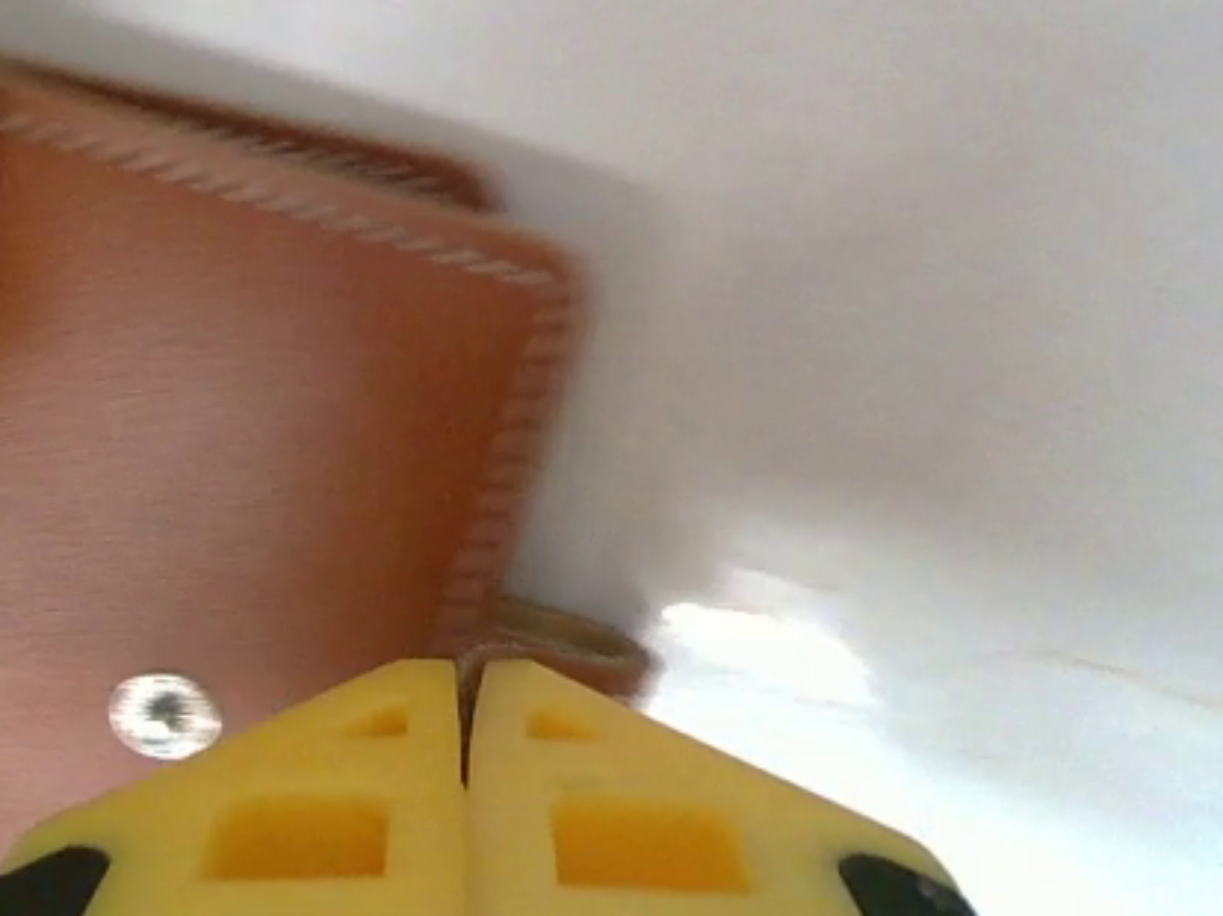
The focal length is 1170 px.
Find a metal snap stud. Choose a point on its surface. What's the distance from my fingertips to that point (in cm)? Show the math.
Where the fingertips would meet: at (471, 722), depth: about 9.4 cm
Metal snap stud: at (160, 713), depth: about 11.1 cm
Forward = object depth - fingertip depth = 11.1 - 9.4 = 1.7 cm
Right of the fingertips: about -3.0 cm
Down from the fingertips: about 0.5 cm
Straight-line distance = sqrt(forward^2 + right^2 + down^2) = sqrt(1.7^2 + (-3.0)^2 + 0.5^2) = 3.5 cm
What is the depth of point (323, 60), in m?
0.105
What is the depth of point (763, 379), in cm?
10.7
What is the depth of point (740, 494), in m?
0.110
